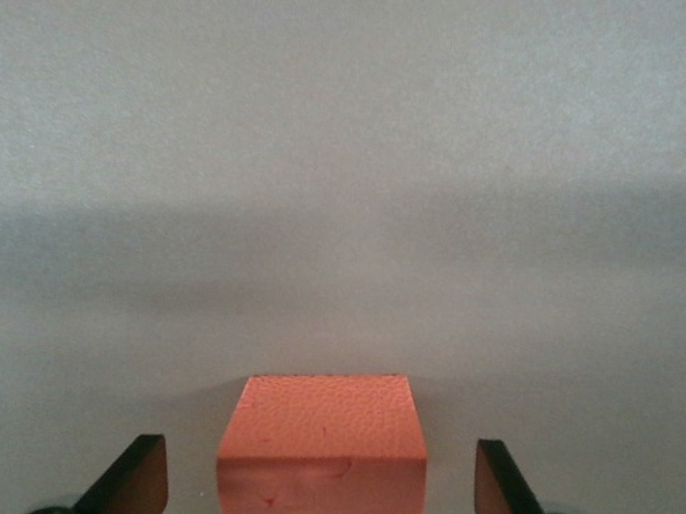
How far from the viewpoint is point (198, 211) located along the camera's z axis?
18.8 centimetres

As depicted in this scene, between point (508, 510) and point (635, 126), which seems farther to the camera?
point (635, 126)

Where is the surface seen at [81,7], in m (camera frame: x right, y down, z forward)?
(-0.087, -0.083, 0.178)

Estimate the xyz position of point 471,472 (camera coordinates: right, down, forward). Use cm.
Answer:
(5.0, 8.5, 20.2)

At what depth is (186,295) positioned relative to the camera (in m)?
0.192

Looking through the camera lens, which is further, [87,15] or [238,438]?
[87,15]

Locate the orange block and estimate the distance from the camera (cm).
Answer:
(321,483), 14.2 cm

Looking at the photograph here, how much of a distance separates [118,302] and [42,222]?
3.8cm

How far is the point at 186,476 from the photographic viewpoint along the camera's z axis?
203 mm

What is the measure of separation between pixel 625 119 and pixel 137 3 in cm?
17.2

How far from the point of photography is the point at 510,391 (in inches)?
7.74

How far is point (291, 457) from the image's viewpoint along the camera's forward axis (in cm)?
14.1

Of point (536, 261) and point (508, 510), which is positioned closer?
point (508, 510)

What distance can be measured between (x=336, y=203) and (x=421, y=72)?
53 mm

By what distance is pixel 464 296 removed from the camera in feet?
0.628

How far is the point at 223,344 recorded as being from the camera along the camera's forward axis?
195mm

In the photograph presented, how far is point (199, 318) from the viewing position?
0.194 m

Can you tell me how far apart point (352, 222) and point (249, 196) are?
1.47 inches
